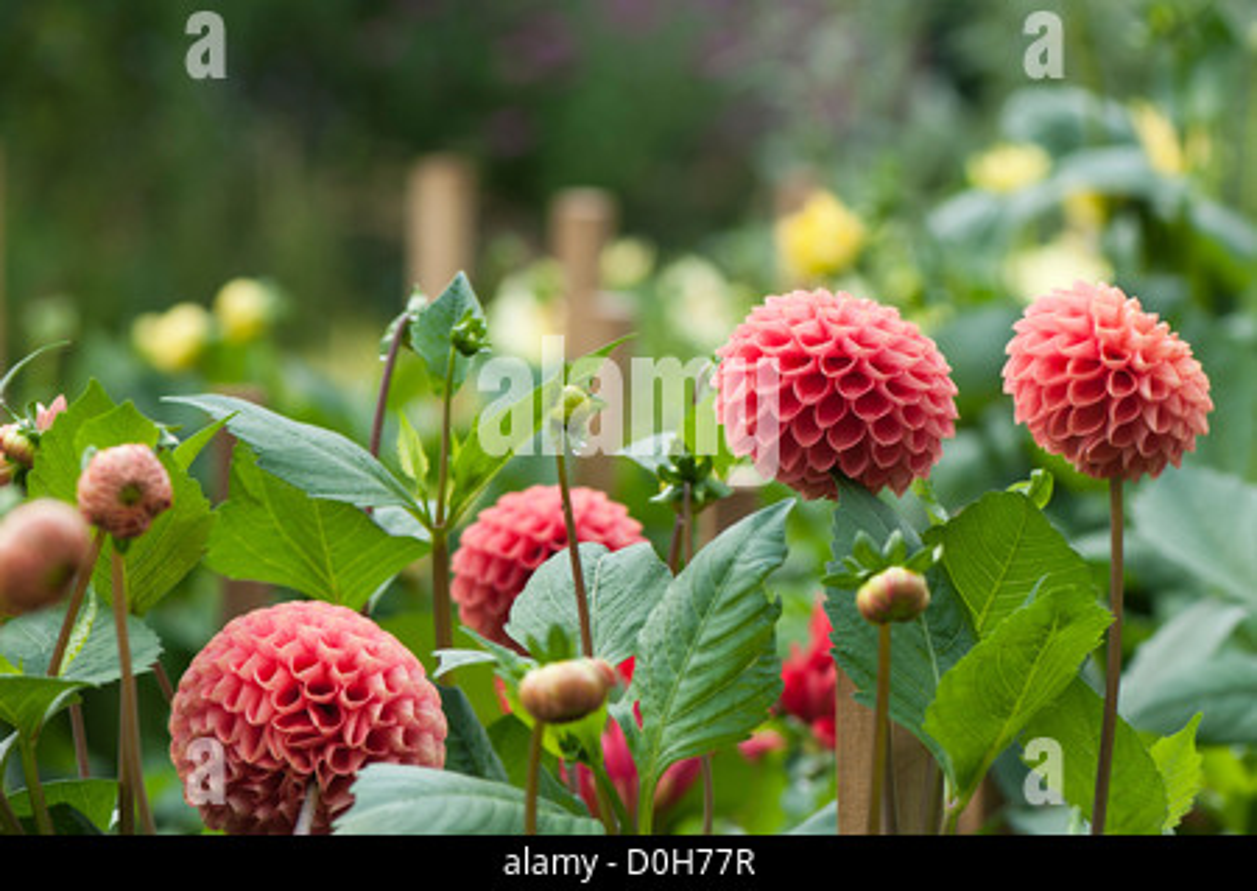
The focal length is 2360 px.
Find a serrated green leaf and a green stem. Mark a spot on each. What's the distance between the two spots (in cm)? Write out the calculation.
Serrated green leaf: at (710, 649), depth ≈ 73.1 cm
Green stem: at (1113, 657), depth ≈ 74.4 cm
Offset across the image ≈ 12.7 cm
Depth offset = 74.4 - 73.1 = 1.3 cm
Distance = sqrt(offset across the image^2 + depth offset^2) = sqrt(12.7^2 + 1.3^2) = 12.8 cm
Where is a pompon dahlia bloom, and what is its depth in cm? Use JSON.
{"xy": [297, 716], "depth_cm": 74.8}
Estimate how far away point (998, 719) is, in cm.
72.0
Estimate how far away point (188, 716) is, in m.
0.757
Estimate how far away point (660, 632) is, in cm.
74.3
